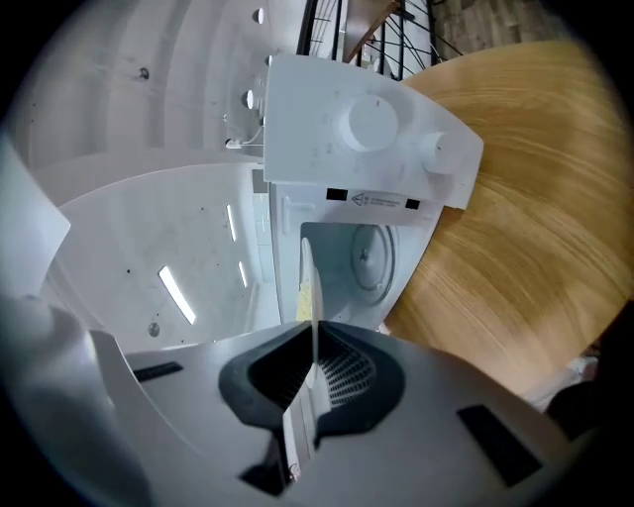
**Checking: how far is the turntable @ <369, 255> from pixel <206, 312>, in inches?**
183.6

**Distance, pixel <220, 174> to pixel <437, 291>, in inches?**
197.8

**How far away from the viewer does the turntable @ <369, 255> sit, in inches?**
13.9

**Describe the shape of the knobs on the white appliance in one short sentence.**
The knobs are round.

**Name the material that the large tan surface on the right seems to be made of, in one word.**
Wood

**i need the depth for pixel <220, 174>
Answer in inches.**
140.5

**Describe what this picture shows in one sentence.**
A gripper holds a thin, pale object in front of an open white microwave that stands beside a wood-grained round-edged surface.

